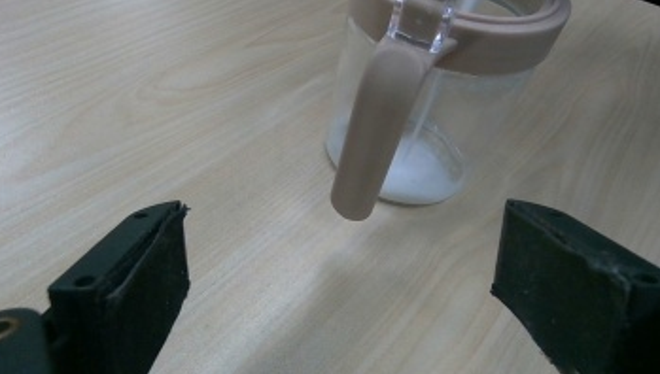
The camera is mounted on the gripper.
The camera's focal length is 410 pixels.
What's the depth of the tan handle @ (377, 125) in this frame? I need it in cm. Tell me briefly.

Around 12.9 centimeters.

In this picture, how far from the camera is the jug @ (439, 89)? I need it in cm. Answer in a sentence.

The jug @ (439, 89) sits about 14.9 centimeters away.

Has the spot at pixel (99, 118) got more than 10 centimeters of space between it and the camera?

Yep.

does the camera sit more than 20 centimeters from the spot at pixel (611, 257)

Nope.

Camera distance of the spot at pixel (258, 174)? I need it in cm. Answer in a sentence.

I'd estimate 20.1 centimeters.

